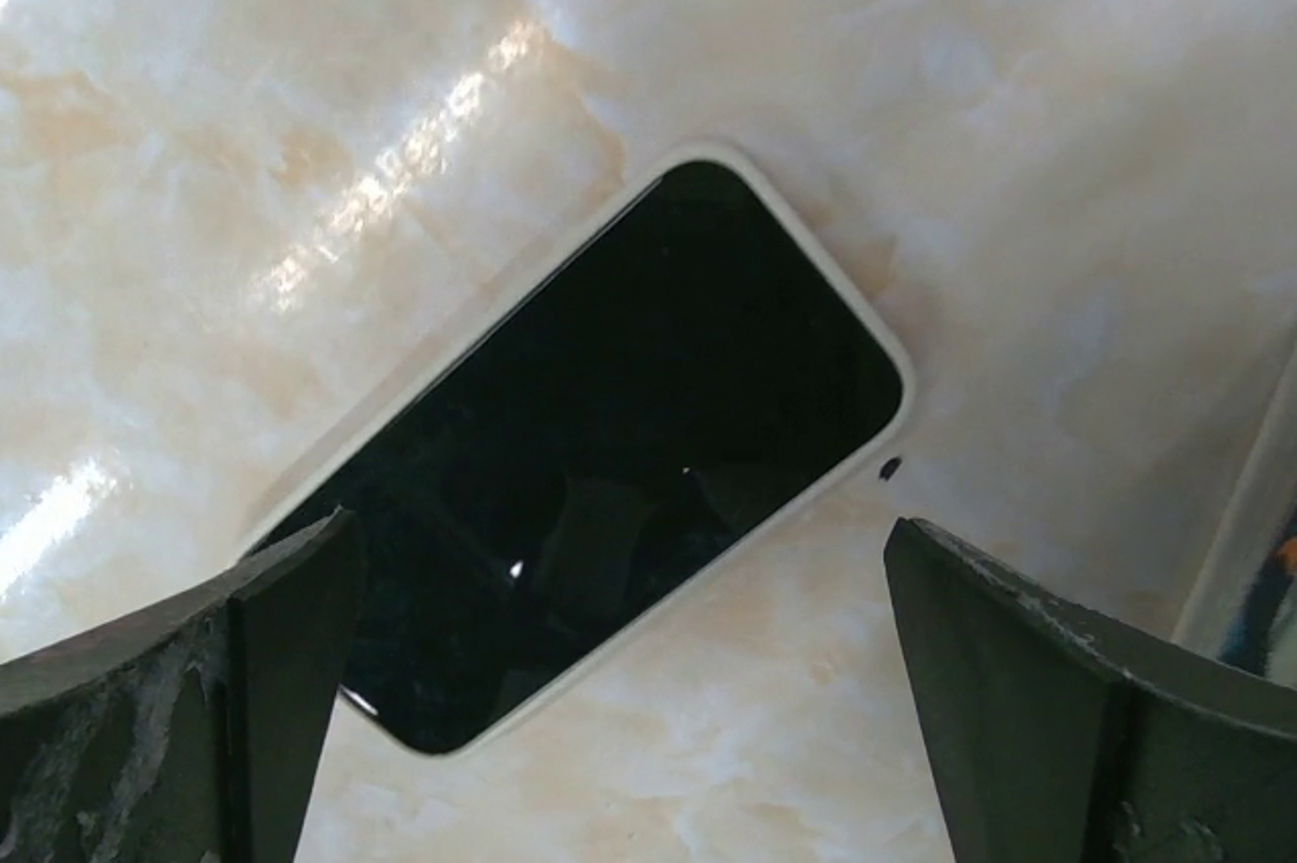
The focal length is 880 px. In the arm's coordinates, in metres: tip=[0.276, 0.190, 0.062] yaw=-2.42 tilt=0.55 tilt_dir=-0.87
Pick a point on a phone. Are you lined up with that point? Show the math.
Phone: at (688, 379)
Spot straight below the gripper: (625, 446)
Error right in the image ≈ 0.012 m
Error up in the image ≈ 0.016 m
Image right, in the arm's axes = (cos(yaw), sin(yaw)) = (cos(-2.42), sin(-2.42)) = (-0.751, -0.661)
Image up, in the arm's axes = (-sin(yaw), cos(yaw)) = (0.661, -0.751)
Move = error right × image right + error up × image up = 0.012 × (-0.751, -0.661) + 0.016 × (0.661, -0.751) = (0.002, -0.020) m
New position = tip + move = (0.276, 0.190) + (0.002, -0.020) = (0.278, 0.170) m
Distance to move = √(0.002² + (-0.020)²) = 0.02010 m
Lined up (within 0.02 m)? 0.02010 ≥ 0.02, so no
